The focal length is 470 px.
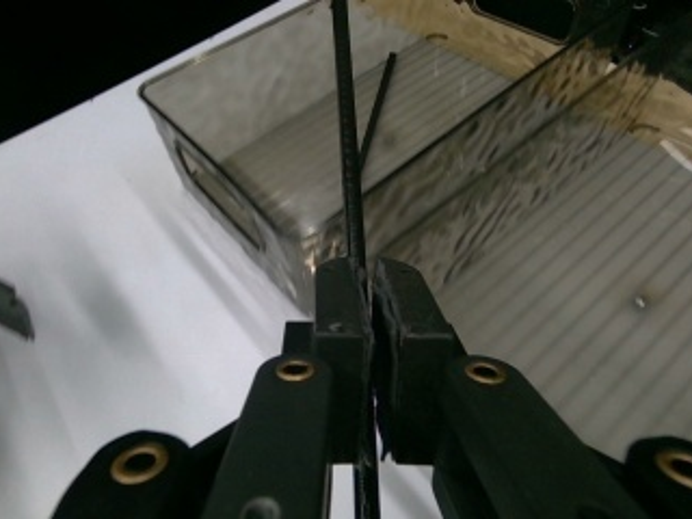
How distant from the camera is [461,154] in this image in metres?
0.24

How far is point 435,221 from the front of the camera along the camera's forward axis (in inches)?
8.17

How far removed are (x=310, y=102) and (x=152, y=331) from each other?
0.677 feet

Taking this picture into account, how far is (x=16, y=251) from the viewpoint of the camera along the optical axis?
0.30 m

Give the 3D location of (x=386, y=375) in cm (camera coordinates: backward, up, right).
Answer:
(-7.8, -1.9, 0.6)

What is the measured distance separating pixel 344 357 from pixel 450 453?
21 millimetres

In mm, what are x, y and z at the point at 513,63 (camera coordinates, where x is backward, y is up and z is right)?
(-367, 150, 128)

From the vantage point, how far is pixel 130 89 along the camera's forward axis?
399mm

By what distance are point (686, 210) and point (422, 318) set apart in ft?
0.90

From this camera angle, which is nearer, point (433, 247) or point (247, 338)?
point (433, 247)

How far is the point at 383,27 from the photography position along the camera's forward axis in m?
0.37

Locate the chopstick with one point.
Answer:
[349,163]

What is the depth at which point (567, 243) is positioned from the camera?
273mm

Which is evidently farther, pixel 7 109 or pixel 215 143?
pixel 7 109

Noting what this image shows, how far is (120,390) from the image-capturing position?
24.2 cm

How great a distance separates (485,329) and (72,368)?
22.5cm

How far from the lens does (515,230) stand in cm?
28.1

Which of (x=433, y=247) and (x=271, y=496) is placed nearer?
(x=271, y=496)
